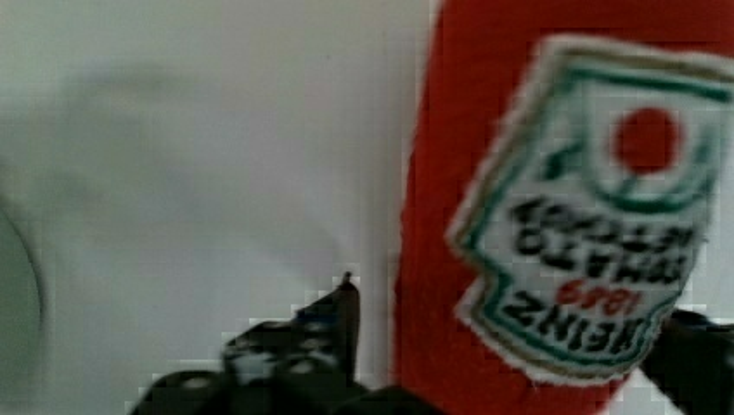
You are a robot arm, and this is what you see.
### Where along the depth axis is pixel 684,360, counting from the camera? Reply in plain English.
Looks like 12.9 cm.

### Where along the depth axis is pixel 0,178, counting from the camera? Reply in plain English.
Looks like 16.8 cm.

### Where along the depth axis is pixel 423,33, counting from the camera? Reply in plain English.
Looks like 18.4 cm.

